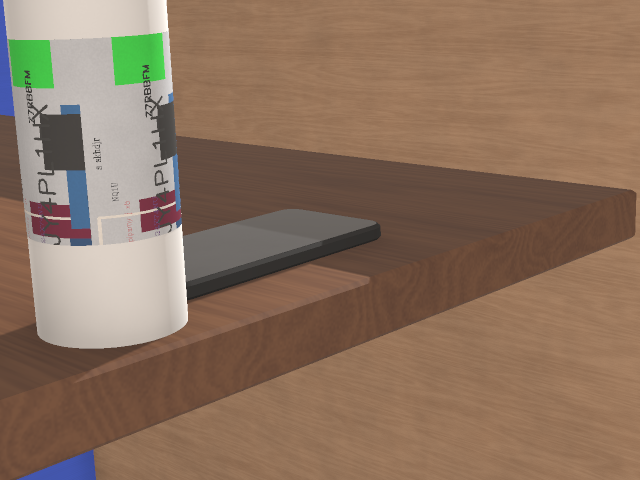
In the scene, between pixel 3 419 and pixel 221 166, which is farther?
pixel 221 166

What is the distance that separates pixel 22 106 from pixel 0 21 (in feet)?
3.620

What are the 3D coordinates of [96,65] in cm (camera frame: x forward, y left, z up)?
(39.4, 7.9, 6.2)

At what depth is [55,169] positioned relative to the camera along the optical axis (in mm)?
403

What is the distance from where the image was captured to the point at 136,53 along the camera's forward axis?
400 mm

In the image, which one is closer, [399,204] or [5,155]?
[399,204]

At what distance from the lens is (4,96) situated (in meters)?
1.459

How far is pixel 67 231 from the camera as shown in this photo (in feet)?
1.339

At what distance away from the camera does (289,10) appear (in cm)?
118.4

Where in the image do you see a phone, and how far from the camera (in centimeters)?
(267, 246), 52.8 centimeters

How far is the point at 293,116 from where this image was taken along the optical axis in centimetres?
121.1

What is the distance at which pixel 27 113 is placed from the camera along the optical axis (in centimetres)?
40.5

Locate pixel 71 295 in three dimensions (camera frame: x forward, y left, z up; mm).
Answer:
(414, 93, -21)

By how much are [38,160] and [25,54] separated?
3.8cm

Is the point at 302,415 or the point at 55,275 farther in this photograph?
the point at 302,415

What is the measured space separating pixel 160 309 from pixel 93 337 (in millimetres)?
27

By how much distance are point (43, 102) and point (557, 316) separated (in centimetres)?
71.0

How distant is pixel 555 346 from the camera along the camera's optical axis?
3.380 feet
